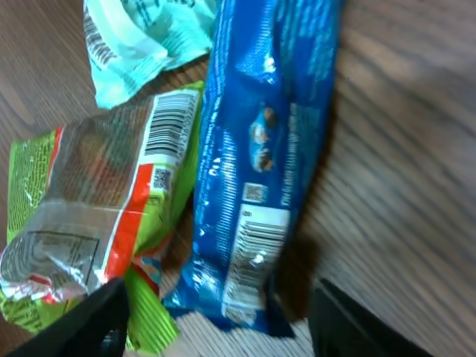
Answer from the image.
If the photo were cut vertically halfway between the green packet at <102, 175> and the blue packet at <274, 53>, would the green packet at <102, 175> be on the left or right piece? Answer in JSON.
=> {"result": "left"}
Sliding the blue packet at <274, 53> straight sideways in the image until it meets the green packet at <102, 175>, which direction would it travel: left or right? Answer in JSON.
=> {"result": "left"}
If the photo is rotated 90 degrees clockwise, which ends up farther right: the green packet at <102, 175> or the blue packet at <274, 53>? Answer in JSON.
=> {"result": "the blue packet"}
